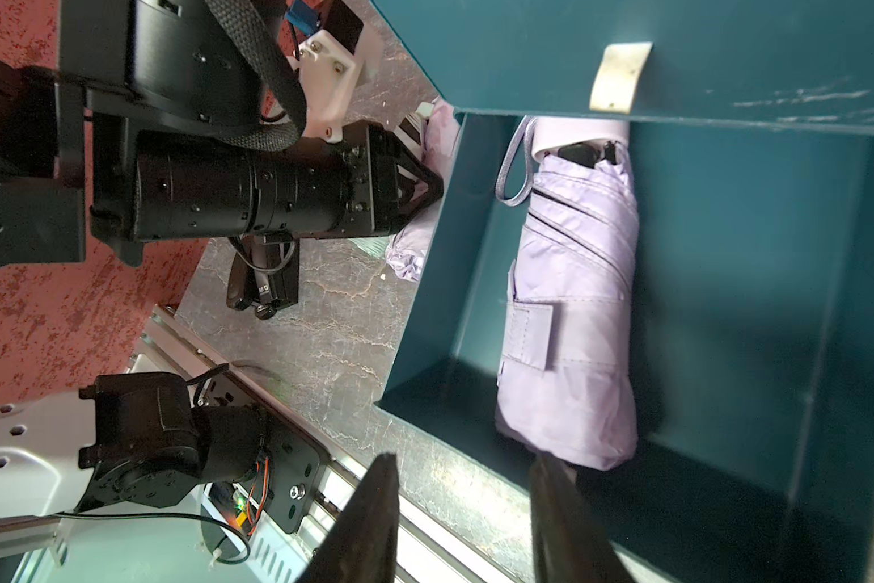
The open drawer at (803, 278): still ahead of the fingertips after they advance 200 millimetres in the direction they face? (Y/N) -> N
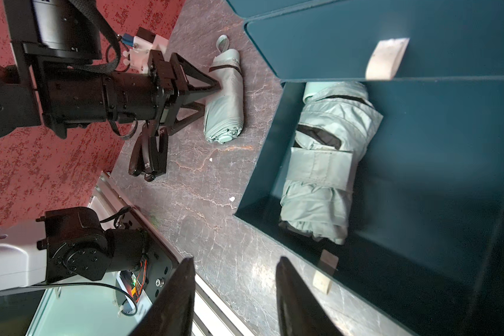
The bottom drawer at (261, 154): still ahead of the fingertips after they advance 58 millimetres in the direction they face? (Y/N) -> Y
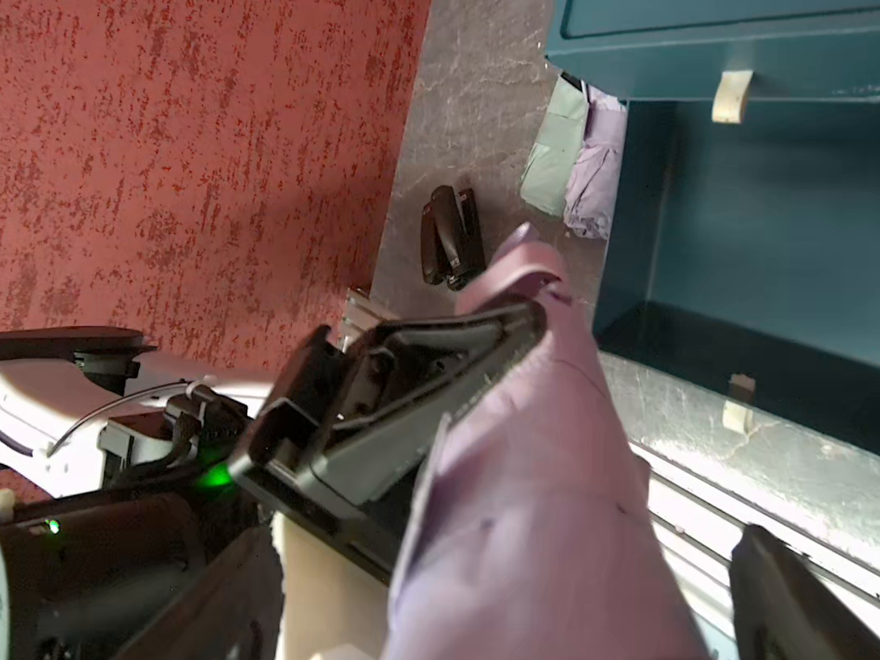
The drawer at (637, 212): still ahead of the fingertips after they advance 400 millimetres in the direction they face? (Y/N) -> N
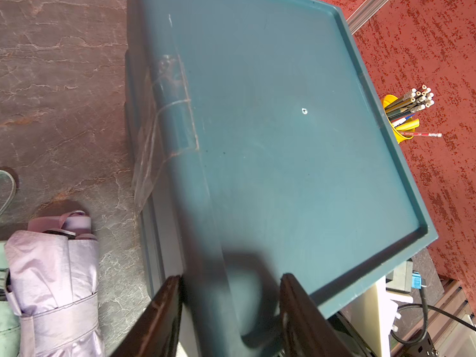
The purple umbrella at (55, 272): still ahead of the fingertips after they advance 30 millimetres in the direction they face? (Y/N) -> Y
